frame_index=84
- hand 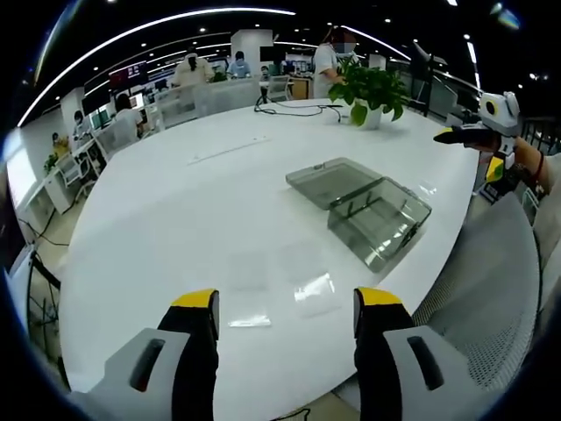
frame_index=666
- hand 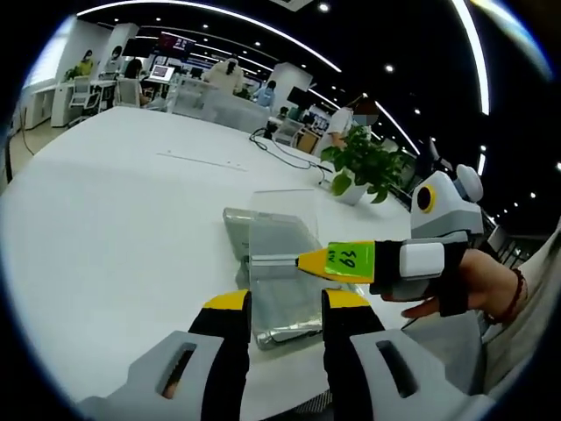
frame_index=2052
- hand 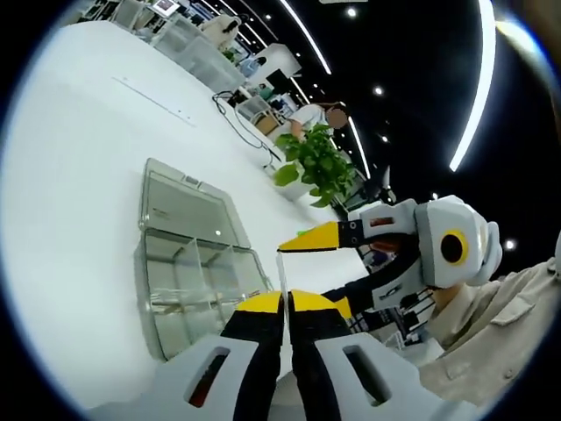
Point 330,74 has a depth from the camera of 3874 mm.
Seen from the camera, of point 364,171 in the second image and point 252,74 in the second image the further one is point 252,74 in the second image.
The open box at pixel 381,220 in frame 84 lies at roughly 298 mm from the camera.
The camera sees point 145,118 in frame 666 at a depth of 600 mm.
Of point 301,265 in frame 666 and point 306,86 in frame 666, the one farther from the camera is point 306,86 in frame 666.
